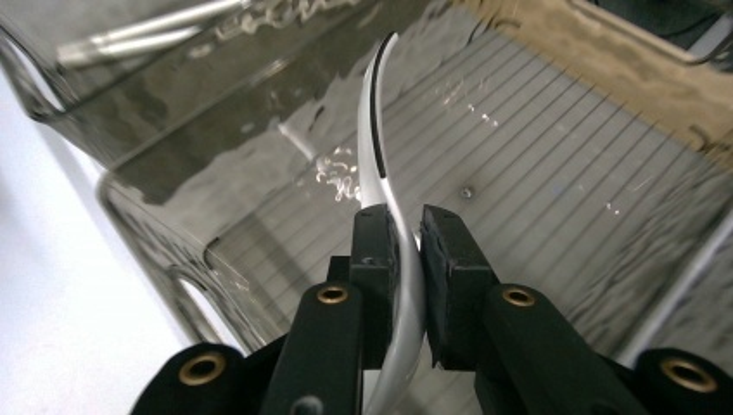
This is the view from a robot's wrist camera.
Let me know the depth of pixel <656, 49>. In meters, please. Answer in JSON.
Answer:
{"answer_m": 0.208}
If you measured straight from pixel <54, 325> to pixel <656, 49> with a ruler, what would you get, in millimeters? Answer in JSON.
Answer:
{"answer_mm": 354}
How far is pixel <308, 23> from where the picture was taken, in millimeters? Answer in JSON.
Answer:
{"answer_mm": 192}
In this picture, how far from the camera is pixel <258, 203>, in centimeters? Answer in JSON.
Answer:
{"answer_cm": 21.1}
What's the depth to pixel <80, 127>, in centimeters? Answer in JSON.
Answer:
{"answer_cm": 15.3}
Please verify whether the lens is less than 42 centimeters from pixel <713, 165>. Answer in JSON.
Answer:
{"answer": true}
